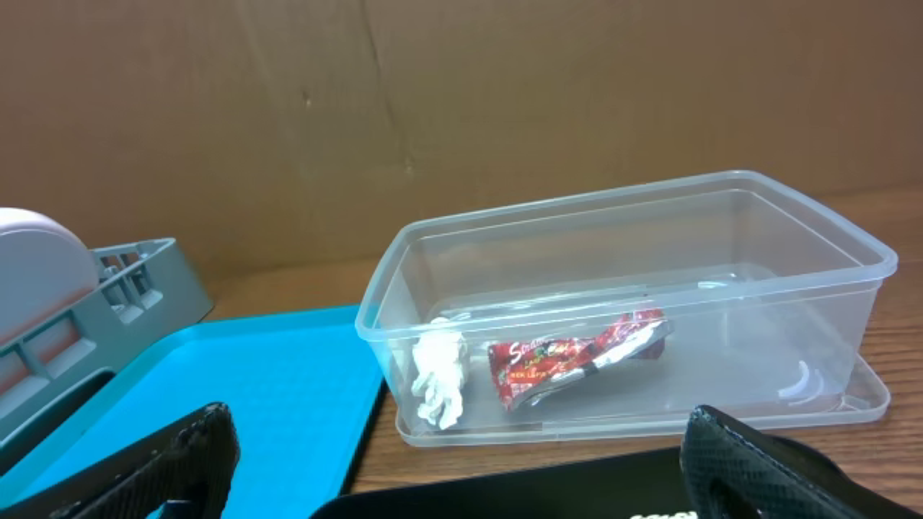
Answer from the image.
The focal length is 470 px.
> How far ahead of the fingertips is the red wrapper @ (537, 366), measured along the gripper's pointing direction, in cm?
17.6 cm
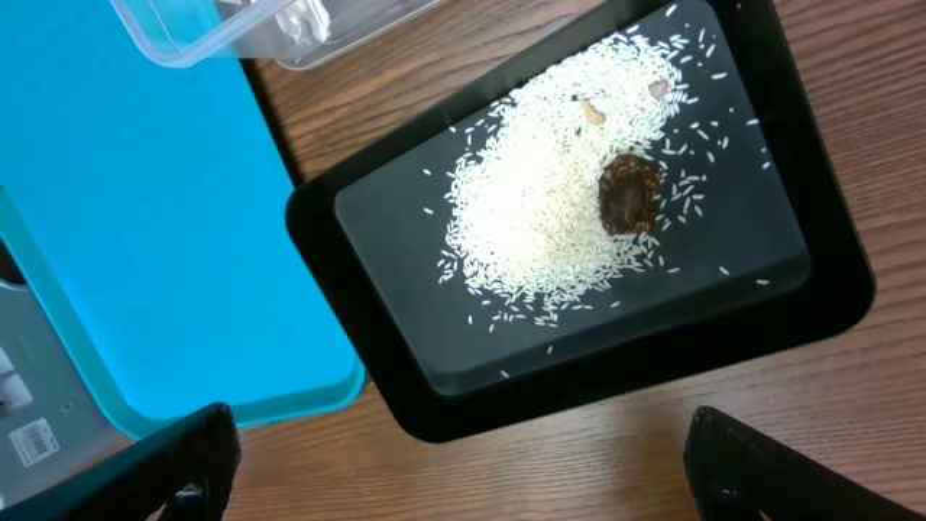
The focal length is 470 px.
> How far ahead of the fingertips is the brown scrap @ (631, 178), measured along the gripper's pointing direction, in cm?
16.6 cm
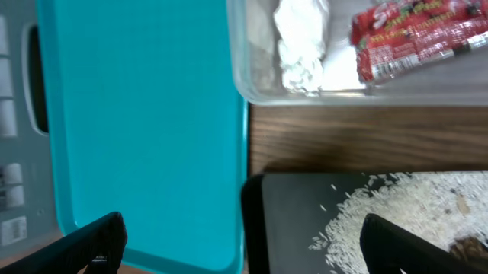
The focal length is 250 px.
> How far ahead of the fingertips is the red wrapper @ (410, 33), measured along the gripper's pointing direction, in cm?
13.7 cm
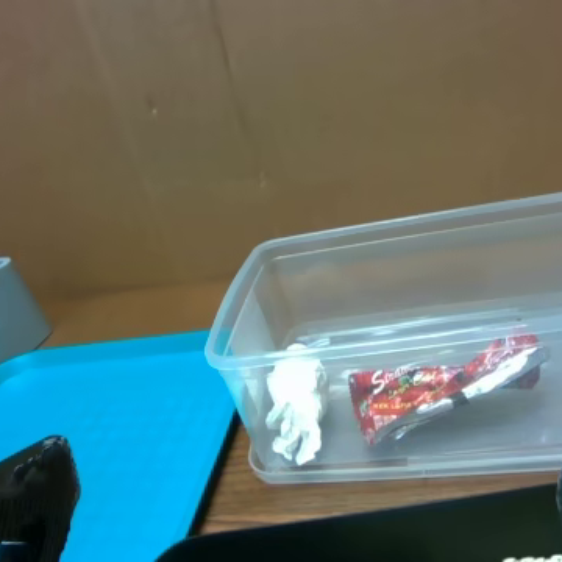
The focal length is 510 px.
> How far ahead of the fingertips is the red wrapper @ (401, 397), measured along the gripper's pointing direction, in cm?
17.0 cm
